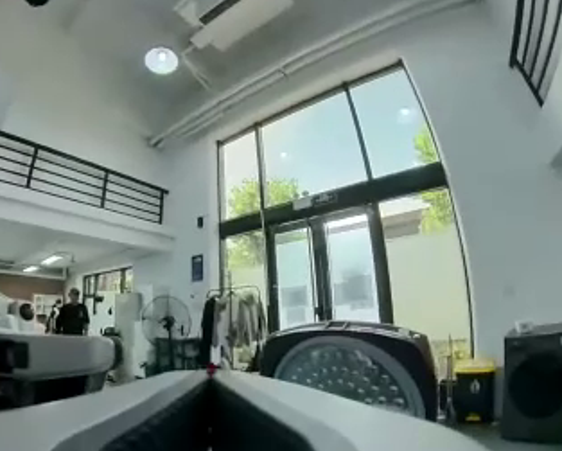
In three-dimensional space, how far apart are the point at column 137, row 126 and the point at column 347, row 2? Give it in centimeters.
about 464.6 cm

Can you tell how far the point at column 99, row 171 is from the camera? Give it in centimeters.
about 411.6 cm

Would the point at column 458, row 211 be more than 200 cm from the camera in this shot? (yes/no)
yes

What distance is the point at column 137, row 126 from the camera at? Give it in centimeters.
about 510.6 cm

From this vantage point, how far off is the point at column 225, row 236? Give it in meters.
about 4.674 m

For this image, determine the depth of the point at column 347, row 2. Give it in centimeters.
about 386.0 cm

